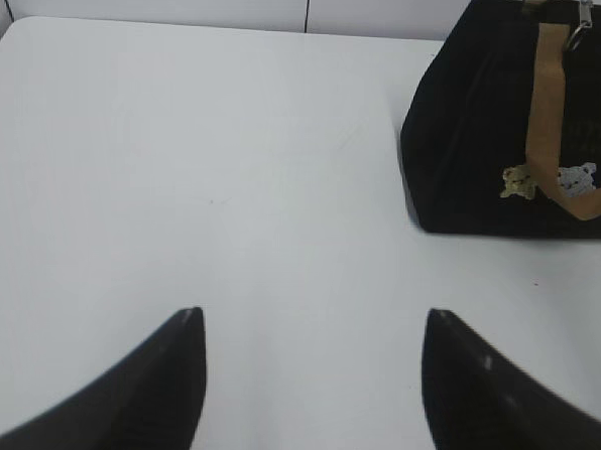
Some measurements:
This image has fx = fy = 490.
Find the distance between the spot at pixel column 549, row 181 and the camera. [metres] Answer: 0.370 m.
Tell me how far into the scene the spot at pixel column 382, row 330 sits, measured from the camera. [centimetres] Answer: 35.8 cm.
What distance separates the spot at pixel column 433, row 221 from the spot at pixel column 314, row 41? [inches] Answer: 13.2 in.
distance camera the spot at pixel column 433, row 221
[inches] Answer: 16.3 in.
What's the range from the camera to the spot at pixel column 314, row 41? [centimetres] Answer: 63.6 cm.
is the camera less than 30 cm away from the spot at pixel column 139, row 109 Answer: No.
